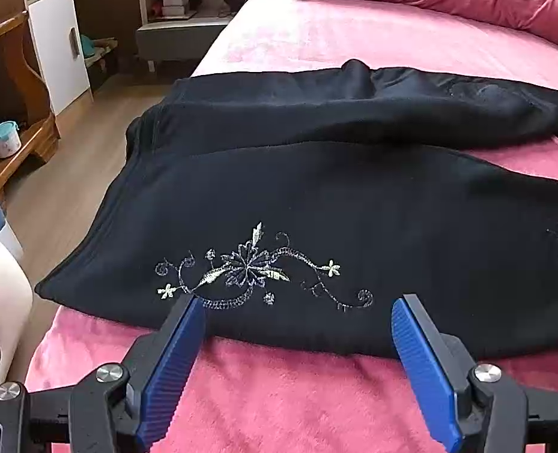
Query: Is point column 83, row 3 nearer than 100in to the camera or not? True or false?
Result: True
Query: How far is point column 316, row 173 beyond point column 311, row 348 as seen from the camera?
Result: 3.8in
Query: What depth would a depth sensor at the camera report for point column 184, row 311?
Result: 4.3in
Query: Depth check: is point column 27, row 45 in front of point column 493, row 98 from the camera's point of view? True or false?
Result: False
